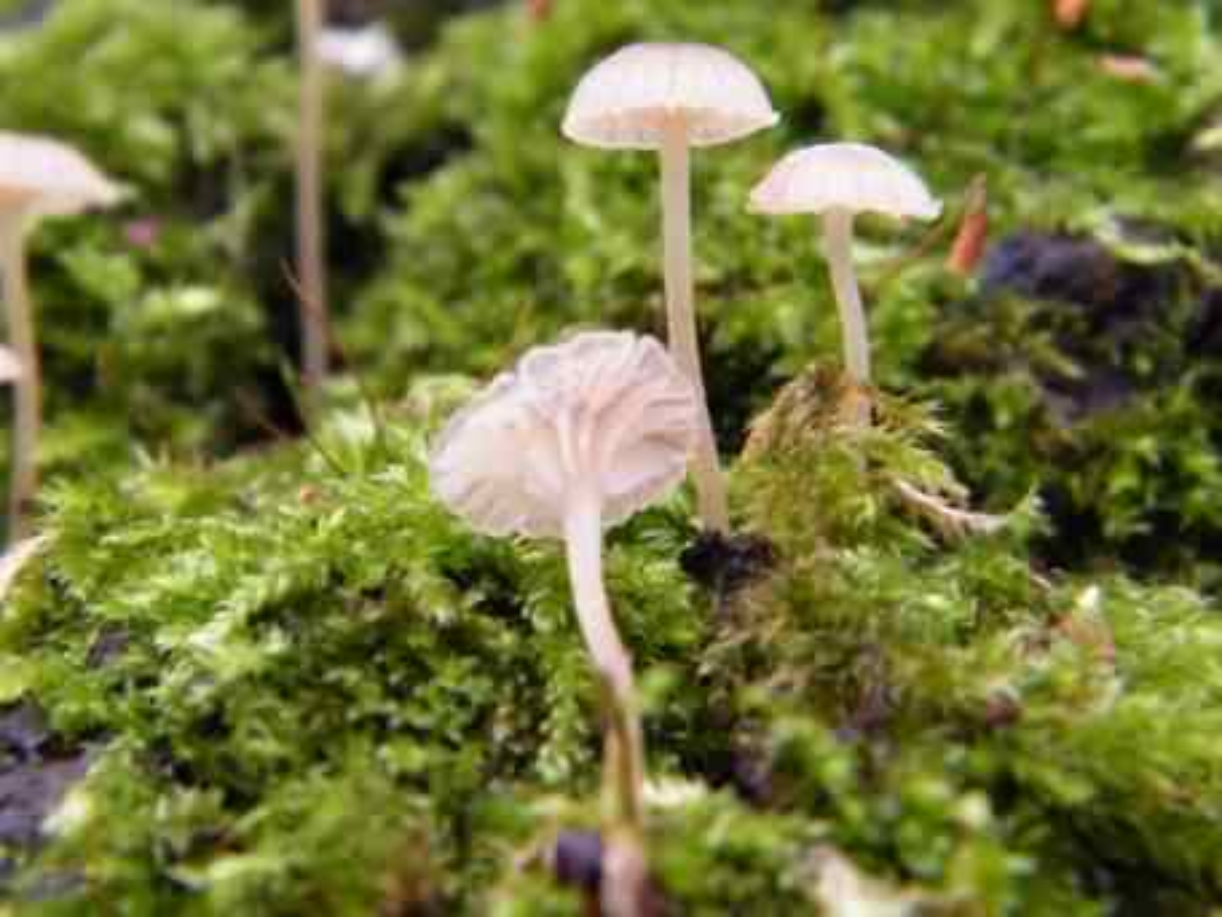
the blurred background mushroom near (671,130) width estimate - 0.010m.
approx. length of the blurred background mushroom near (671,130) - 0.024m.
real length of the thin mushroom stem near (687,320) - 0.021m.
the mushroom with visible gills near (574,483) width, estimated - 0.011m.
depth to the mushroom with visible gills near (574,483) - 0.094m.
the blurred background mushroom near (671,130) camera range - 0.101m.
